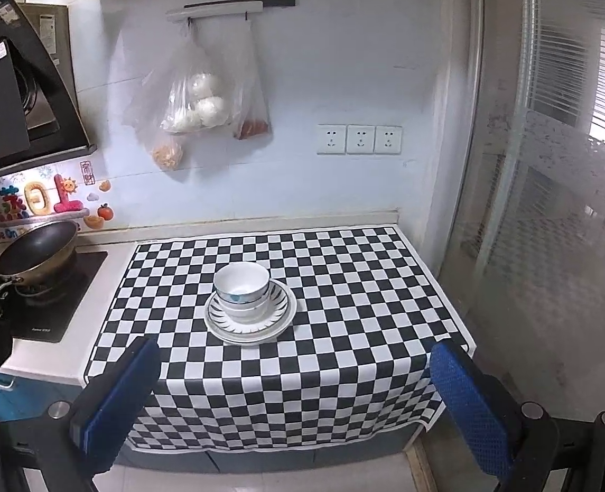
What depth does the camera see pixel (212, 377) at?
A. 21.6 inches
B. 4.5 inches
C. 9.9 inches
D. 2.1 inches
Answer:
A.
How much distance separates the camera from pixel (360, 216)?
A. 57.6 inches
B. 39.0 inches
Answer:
B.
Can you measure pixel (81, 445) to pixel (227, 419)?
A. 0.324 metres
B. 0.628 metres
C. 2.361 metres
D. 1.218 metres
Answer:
B.
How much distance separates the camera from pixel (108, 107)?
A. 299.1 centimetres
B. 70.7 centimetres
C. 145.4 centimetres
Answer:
B.
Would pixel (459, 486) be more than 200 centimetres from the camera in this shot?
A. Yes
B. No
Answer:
B.
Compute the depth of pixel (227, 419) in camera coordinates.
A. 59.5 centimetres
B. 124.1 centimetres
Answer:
A.
